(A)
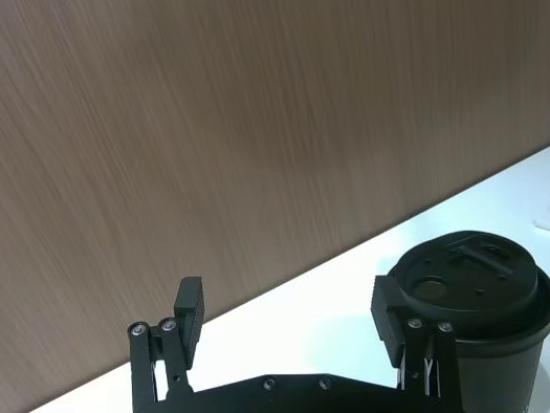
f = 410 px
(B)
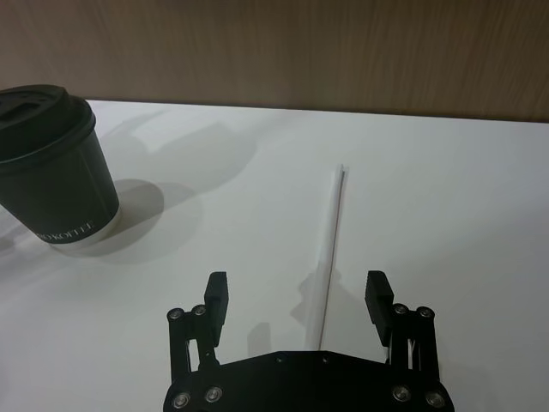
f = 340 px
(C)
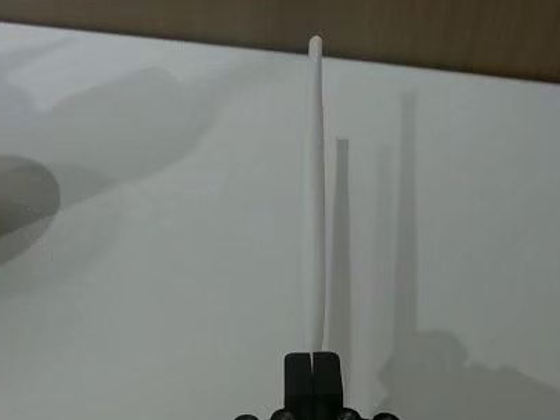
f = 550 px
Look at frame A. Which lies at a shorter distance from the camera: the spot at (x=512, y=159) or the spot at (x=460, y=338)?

the spot at (x=460, y=338)

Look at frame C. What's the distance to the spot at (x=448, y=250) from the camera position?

roughly 26.3 cm

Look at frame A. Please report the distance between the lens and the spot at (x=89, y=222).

roughly 34.2 cm

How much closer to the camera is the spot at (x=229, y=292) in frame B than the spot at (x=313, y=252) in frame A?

22.3 cm

